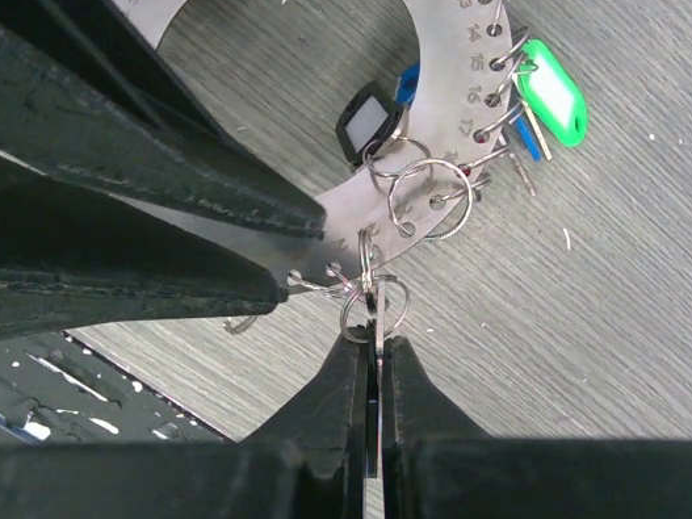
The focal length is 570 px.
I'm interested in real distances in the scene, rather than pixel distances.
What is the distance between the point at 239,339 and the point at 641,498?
9.33 inches

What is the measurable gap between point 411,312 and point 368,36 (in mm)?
113

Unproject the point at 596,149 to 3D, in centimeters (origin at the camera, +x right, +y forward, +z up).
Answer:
(9.9, 21.8, 4.3)

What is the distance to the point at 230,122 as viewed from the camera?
22.5cm

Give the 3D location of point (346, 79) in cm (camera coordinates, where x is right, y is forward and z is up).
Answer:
(0.1, 21.6, 6.8)

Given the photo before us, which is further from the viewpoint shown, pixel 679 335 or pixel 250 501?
pixel 679 335

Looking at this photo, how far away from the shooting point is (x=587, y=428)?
10.31 inches

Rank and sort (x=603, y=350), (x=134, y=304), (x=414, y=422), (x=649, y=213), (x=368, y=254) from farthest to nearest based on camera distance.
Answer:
(x=603, y=350) → (x=649, y=213) → (x=368, y=254) → (x=134, y=304) → (x=414, y=422)

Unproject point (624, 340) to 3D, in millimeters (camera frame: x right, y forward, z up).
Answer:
(125, 245, -37)

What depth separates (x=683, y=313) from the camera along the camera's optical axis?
238 millimetres

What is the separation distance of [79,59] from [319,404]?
69 mm

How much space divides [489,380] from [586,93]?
12.9cm

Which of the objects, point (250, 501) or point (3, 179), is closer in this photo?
point (250, 501)

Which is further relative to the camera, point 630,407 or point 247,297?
point 630,407

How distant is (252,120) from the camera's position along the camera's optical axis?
22.4 cm

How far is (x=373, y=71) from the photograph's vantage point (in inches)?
8.45

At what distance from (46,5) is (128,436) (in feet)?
0.766

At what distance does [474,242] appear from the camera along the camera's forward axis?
234 mm

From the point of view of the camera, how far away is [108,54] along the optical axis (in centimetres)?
11.2

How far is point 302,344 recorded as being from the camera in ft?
0.842

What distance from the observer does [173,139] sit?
10.0 cm

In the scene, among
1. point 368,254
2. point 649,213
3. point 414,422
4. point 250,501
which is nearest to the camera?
point 250,501

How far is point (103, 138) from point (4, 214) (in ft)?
0.097
